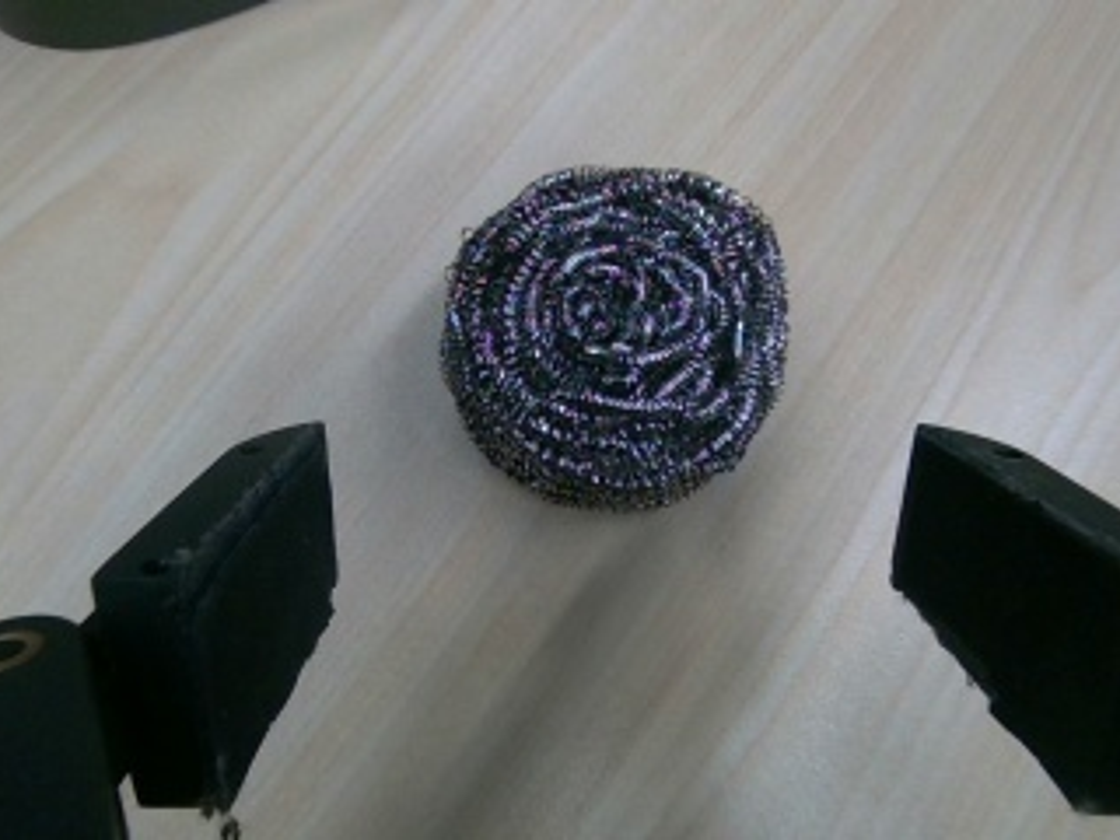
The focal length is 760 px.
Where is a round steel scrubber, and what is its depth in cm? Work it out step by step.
Location: (614, 341)
Opposite edges: (442, 339), (785, 339)
Size in pixels = 785 - 442 = 343 px
Actual size: about 5.4 cm
Distance = focal length * actual size / size in pixels = 760 * 5.4 / 343 = 12.0 cm
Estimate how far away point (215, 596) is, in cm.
6.8
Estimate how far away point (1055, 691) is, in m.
0.073
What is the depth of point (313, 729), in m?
0.139
